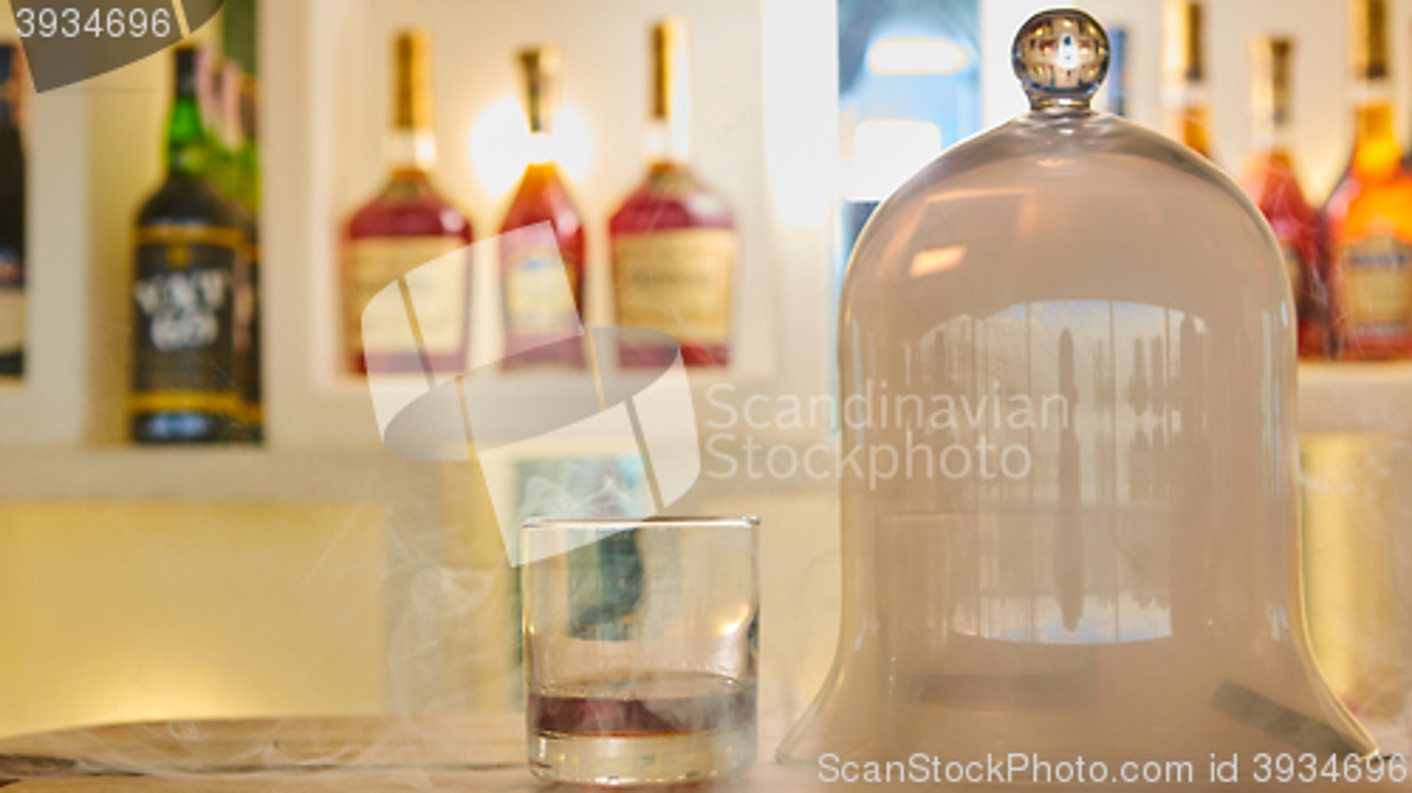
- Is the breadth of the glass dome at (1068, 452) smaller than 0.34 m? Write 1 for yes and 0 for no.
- 1
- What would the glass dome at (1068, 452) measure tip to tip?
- ~0.304 m.
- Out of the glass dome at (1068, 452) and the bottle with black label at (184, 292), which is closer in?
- The glass dome.
